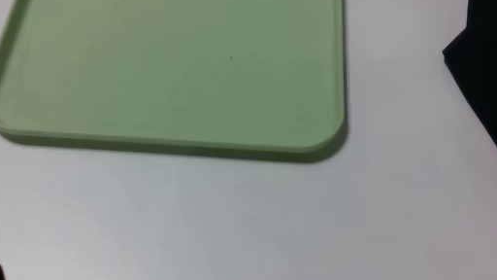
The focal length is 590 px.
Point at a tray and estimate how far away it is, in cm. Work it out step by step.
Location: (160, 33)
Edge pixels: (1, 38), (342, 38)
Size in the image = 342 - 1 = 341 px
Physical size ≈ 27.1 cm
Depth = focal length × physical size / size in the image = 590 × 27.1 / 341 = 46.9 cm
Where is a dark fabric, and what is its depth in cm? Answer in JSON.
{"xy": [490, 59], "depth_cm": 44.7}
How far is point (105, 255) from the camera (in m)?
0.383
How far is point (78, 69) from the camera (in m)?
0.464
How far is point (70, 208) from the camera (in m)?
0.401
